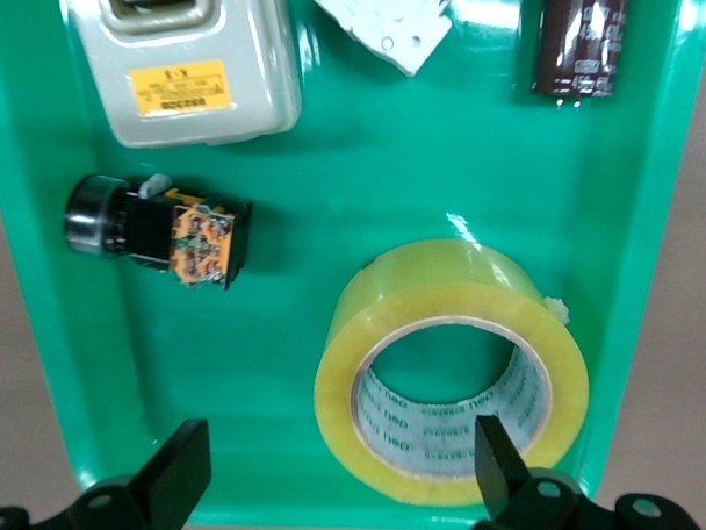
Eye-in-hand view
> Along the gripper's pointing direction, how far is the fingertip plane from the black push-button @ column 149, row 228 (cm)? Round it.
2 cm along the approach axis.
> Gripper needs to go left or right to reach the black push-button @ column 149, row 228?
Left, no doubt.
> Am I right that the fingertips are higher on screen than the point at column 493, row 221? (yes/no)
No.
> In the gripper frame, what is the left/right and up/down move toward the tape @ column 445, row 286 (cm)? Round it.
Go 4 cm to the right and 5 cm up.
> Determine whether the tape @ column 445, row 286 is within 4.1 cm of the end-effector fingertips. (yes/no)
No
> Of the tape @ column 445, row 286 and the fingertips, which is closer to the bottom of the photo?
The fingertips are closer to the bottom edge than the tape @ column 445, row 286.
